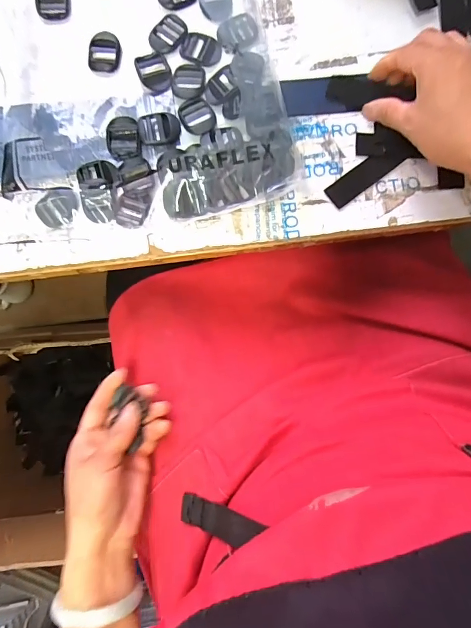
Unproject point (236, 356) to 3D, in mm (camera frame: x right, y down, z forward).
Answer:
(1, 48, 419)

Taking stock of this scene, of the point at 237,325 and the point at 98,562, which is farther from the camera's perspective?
the point at 237,325

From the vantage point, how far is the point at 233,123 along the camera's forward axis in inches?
14.29

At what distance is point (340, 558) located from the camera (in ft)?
0.664

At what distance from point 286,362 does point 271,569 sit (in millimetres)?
228

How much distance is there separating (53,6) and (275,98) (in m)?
0.238

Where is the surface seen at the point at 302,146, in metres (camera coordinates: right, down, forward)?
(0.065, -0.162, 0.366)

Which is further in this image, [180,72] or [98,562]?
[180,72]

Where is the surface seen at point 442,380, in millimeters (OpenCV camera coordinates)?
(196, 63, 358)

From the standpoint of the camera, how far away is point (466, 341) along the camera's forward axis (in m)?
0.376

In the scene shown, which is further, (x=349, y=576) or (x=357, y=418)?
(x=357, y=418)

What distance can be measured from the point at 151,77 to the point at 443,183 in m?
0.297

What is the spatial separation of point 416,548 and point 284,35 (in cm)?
44.0

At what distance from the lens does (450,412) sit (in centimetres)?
32.5

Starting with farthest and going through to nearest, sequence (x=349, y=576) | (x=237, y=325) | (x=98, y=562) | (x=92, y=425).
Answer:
(x=237, y=325) > (x=92, y=425) > (x=98, y=562) > (x=349, y=576)

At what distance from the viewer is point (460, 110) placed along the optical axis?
0.928 feet

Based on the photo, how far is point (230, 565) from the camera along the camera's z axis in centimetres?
23.0

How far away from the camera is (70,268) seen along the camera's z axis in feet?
1.193

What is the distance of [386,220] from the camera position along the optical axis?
358mm

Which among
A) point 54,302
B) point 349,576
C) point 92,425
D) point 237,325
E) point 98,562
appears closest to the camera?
point 349,576

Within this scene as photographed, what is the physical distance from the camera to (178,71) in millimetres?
370

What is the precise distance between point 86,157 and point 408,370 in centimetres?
37.8

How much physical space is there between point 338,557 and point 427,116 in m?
0.320
